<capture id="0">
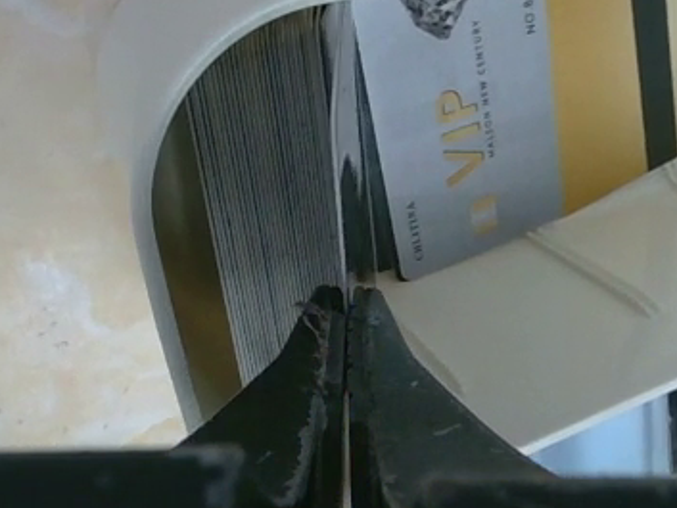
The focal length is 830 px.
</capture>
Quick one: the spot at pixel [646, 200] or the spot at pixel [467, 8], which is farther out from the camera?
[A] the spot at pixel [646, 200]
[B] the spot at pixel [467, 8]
[A]
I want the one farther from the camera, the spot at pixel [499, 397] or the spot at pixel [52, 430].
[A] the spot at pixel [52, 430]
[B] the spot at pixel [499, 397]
[A]
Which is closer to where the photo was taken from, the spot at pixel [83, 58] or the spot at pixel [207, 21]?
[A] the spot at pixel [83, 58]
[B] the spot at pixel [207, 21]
[B]
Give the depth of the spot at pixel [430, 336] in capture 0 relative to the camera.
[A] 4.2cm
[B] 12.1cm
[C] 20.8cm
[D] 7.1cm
[C]
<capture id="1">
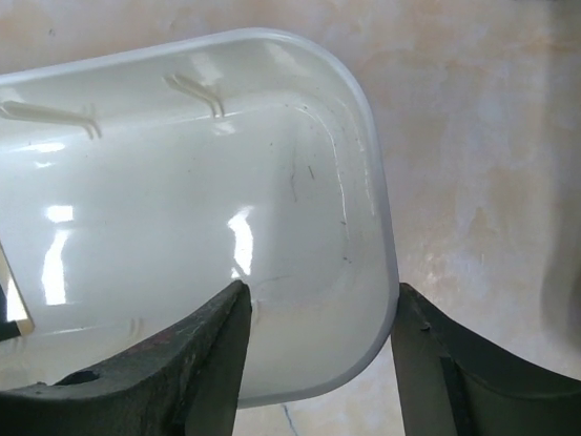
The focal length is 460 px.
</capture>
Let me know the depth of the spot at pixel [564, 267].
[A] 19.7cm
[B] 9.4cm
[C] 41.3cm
[A]
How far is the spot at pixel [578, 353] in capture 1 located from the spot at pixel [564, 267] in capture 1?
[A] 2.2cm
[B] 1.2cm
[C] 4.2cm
[C]
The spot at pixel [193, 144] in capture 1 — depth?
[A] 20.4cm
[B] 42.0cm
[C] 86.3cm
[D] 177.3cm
[A]
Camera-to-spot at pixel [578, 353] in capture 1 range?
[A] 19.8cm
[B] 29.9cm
[A]
